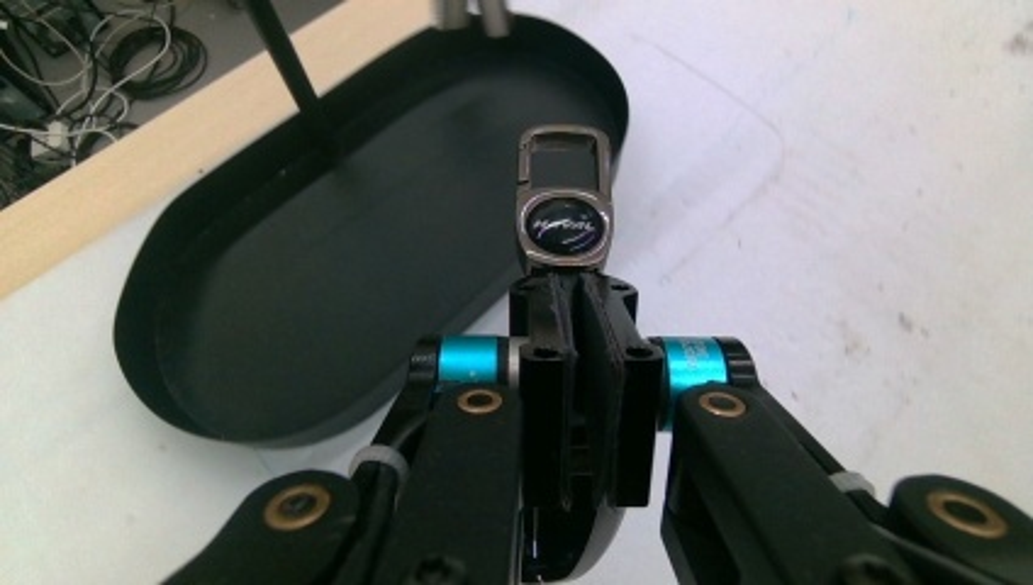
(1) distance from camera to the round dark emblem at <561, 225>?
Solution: 13.1 cm
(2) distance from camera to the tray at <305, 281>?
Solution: 28.9 cm
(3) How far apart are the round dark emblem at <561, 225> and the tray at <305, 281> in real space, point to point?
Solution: 20.3 cm
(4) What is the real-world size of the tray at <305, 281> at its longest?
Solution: 30.3 cm
